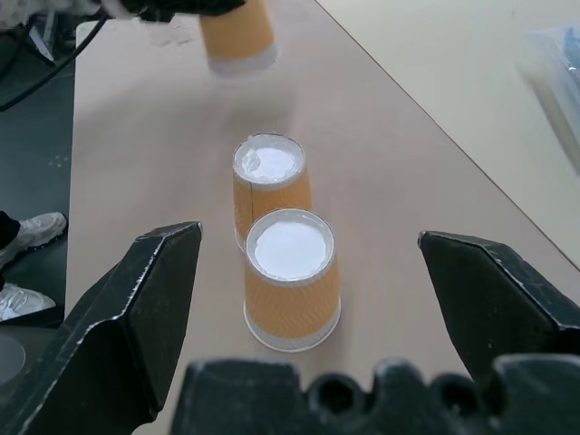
> Identify the one closer to the camera: the cups seen at column 290, row 273 or the spot at pixel column 541, row 105.
A: the spot at pixel column 541, row 105
B: the cups seen at column 290, row 273
B
> Estimate depth: the spot at pixel column 72, row 232.
A: 0.169 m
B: 0.548 m
C: 0.305 m
D: 0.985 m
C
> Say the depth of the spot at pixel column 229, row 333.
A: 0.253 m
B: 0.174 m
C: 0.366 m
D: 0.531 m
A
> How far into the scene is the spot at pixel column 303, row 347, counting from the camera?
A: 0.246 m
B: 1.557 m
C: 0.842 m
D: 0.455 m
A
> From the camera, how far is the spot at pixel column 202, row 132?
A: 0.229 m
B: 0.652 m
C: 0.387 m
C
> Depth of the spot at pixel column 349, row 169 from the viewer?
A: 0.185 m
B: 0.357 m
B
> How far is the cups seen at column 290, row 273 from the spot at pixel column 72, row 232?
A: 0.381 m
B: 0.124 m
C: 0.217 m
D: 0.071 m
C
> depth of the spot at pixel column 509, row 266
A: 0.070 m
B: 0.108 m
C: 0.045 m
A
